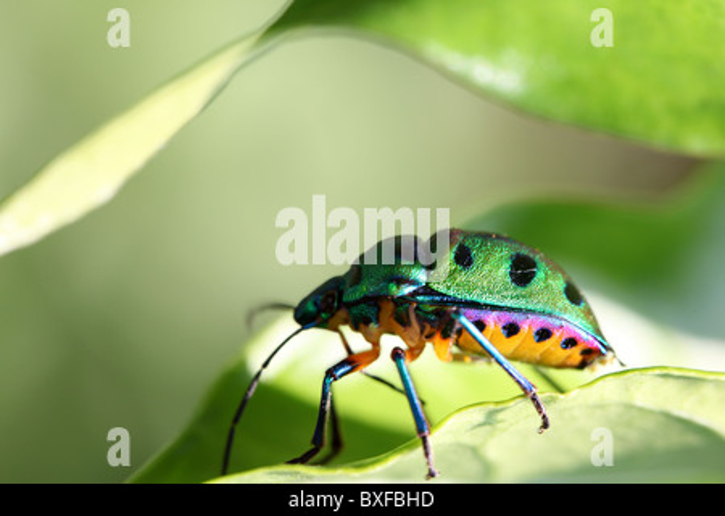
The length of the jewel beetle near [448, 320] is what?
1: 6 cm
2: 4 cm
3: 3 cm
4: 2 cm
4
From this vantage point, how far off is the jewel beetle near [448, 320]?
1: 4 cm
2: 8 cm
2
